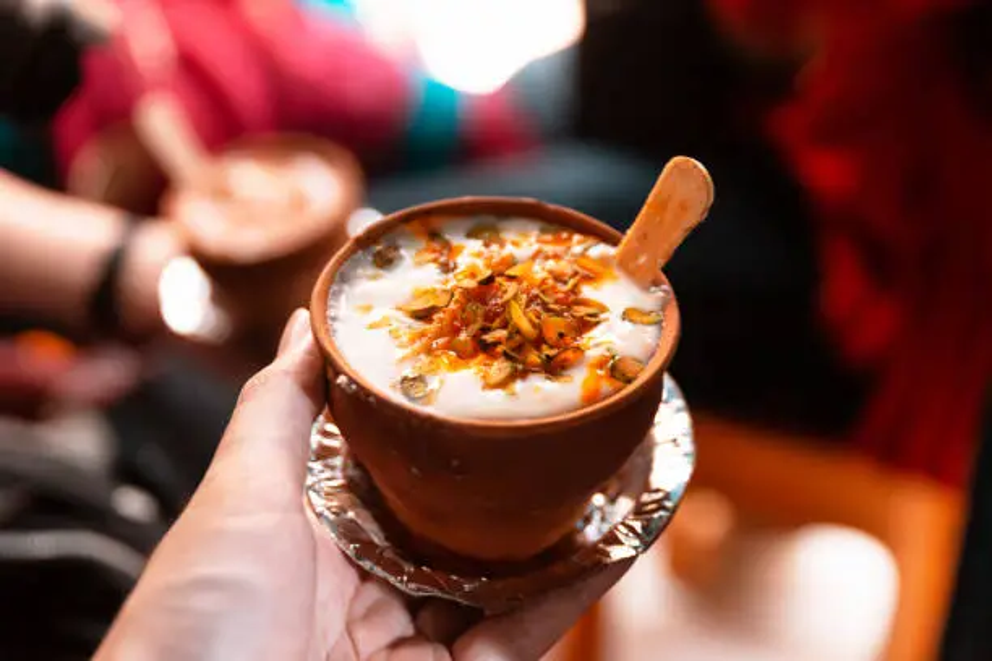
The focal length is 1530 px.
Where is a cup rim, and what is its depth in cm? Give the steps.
Position in the image: (491, 209)
Opposite edges: (316, 284), (676, 339)
Size in pixels = √((676 − 316)² + (339 − 284)²) = 364 px
Real size ≈ 8.7 cm
Distance from the camera = focal length × real size ÷ size in pixels = 1530 × 8.7 ÷ 364 = 36.6 cm
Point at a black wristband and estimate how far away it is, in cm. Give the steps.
Position in the image: (109, 285)
Opposite edges: (101, 334), (128, 216)
Size in pixels = √((128 − 101)² + (334 − 216)²) = 121 px
Real size ≈ 4.9 cm
Distance from the camera = focal length × real size ÷ size in pixels = 1530 × 4.9 ÷ 121 = 62.0 cm
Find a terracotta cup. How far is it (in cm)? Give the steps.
Position in the image: (487, 457)
Opposite edges: (321, 276), (581, 516)
Size in pixels = √((581 − 321)² + (516 − 276)²) = 354 px
Real size ≈ 7.8 cm
Distance from the camera = focal length × real size ÷ size in pixels = 1530 × 7.8 ÷ 354 = 33.7 cm
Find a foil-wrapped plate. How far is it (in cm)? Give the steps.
Position in the image: (560, 567)
Opposite edges: (333, 535), (679, 499)
Size in pixels = √((679 − 333)² + (535 − 499)²) = 348 px
Real size ≈ 8.5 cm
Distance from the camera = focal length × real size ÷ size in pixels = 1530 × 8.5 ÷ 348 = 37.4 cm
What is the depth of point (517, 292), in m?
0.35
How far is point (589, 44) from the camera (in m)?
0.68
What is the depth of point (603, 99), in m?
0.69
